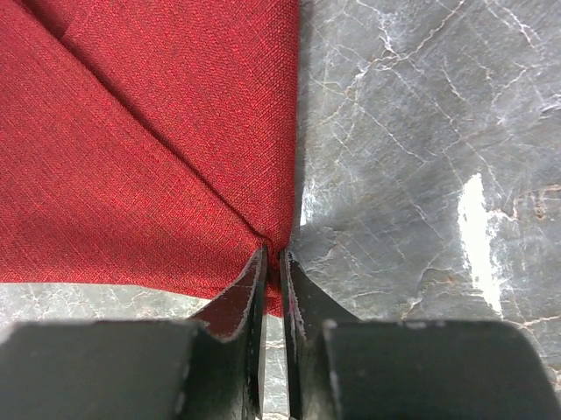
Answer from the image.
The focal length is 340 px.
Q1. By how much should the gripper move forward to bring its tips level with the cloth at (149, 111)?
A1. Around 5.7cm.

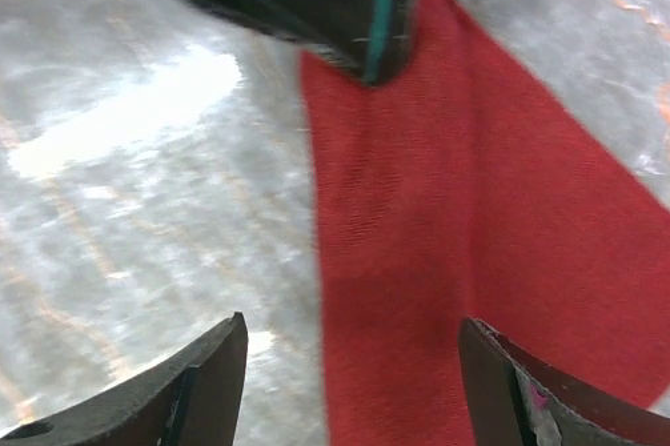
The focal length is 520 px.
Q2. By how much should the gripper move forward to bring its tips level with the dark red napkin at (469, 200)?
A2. Around 6.4cm.

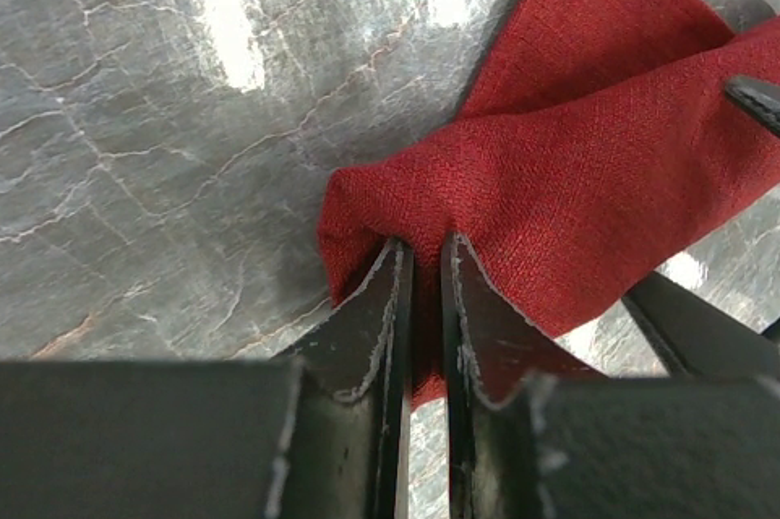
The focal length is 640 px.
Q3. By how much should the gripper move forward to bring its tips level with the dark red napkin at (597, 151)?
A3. Around 3.6cm.

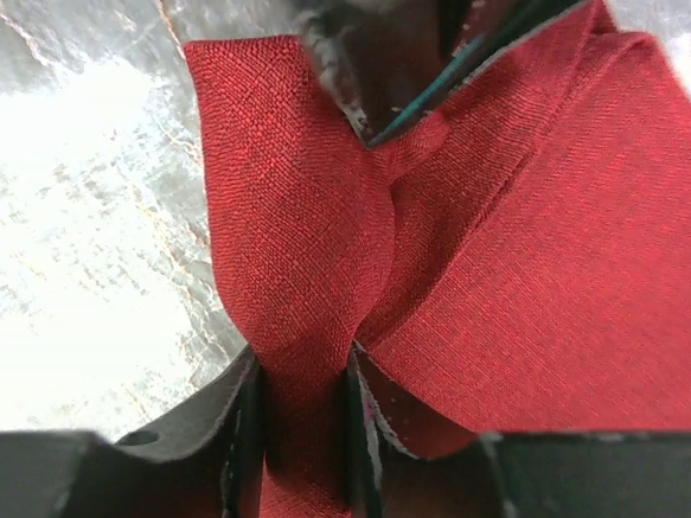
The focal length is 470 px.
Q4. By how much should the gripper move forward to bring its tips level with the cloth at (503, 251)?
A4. Around 3.0cm.

